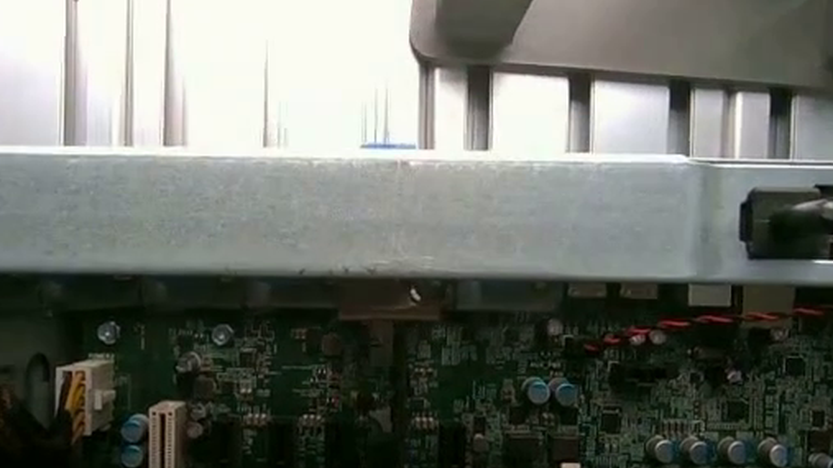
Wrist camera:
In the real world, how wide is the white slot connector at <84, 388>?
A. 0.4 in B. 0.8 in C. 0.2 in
B
